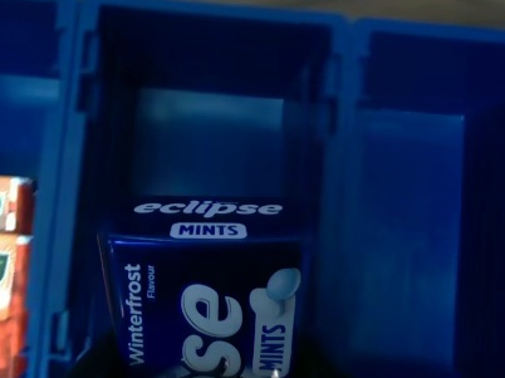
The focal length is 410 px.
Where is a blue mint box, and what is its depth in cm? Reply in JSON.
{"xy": [200, 310], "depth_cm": 6.5}
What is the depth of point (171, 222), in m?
0.068
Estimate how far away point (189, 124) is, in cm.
22.5
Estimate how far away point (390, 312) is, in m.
0.220
